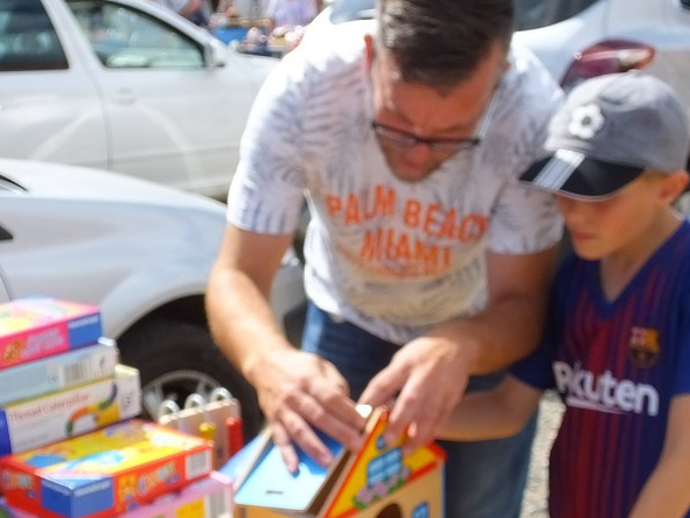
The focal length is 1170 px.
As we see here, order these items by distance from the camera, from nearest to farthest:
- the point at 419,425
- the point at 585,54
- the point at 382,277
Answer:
the point at 419,425 < the point at 382,277 < the point at 585,54

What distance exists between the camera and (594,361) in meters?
2.09

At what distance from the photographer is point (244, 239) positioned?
7.38 feet

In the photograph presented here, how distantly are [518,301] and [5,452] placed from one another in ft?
3.24

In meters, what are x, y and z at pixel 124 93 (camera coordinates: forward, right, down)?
(7.08, -1.34, -1.00)

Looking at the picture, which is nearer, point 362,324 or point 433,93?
point 433,93

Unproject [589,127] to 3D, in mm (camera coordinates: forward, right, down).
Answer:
(1952, 397, -214)

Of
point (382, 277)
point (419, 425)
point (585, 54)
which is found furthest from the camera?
point (585, 54)

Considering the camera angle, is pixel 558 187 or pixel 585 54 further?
pixel 585 54

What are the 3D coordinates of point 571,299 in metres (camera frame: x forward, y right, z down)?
(2.15, 0.41, 0.07)

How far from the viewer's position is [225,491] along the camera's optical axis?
165 cm

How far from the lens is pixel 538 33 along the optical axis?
5191 mm

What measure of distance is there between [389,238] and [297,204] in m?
0.19

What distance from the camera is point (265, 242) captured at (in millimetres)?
2242

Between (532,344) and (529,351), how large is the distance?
0.01 m

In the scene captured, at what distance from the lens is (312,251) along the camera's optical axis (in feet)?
8.55

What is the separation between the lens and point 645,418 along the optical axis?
2042mm

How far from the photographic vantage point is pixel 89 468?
1528mm

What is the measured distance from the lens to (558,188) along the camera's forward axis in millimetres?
1929

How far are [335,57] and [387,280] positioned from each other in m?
0.45

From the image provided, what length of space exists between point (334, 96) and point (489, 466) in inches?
32.5

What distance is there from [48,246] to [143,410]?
67 cm

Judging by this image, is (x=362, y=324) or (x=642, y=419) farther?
(x=362, y=324)
